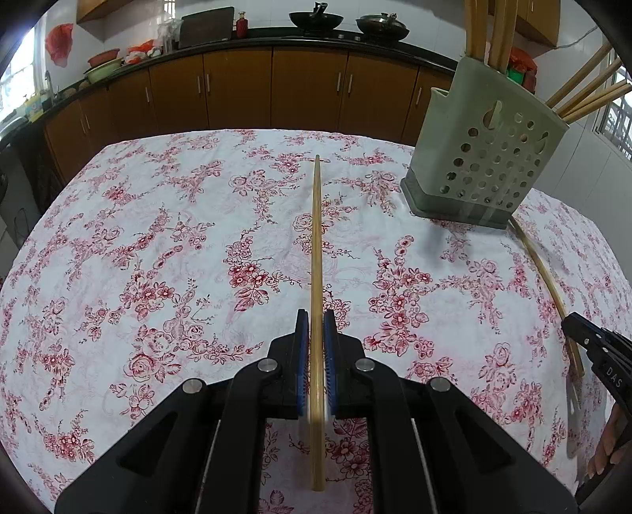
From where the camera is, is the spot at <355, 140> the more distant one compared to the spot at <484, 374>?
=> yes
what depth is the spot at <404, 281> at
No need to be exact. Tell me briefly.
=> Maybe 16 cm.
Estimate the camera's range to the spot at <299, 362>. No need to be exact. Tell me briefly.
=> Somewhere near 8 cm.
